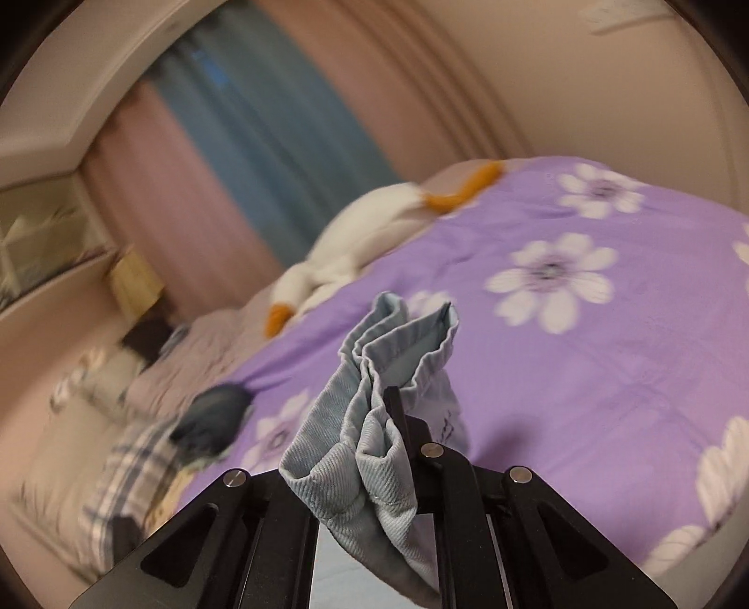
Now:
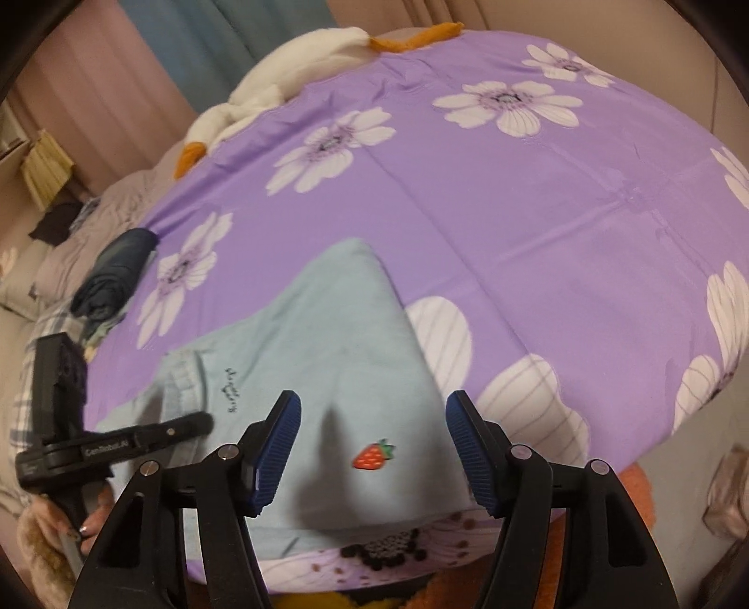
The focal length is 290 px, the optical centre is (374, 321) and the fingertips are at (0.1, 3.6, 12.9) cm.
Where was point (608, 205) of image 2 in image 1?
[622, 408]
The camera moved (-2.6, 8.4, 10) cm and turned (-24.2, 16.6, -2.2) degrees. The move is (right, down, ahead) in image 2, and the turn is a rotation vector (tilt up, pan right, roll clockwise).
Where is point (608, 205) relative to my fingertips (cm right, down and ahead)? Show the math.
Same point in image 1: (622, 408)
Lens distortion: too large to triangulate
Estimated depth ≈ 15.8 cm
Right of the camera ≈ 18.5 cm
Down from the camera ≈ -9.2 cm
From the fingertips = (right, down, depth) - fingertips = (18.5, -9.2, 15.8) - (0.1, 3.6, 12.9) = (18.4, -12.8, 2.9) cm
Between the fingers? no
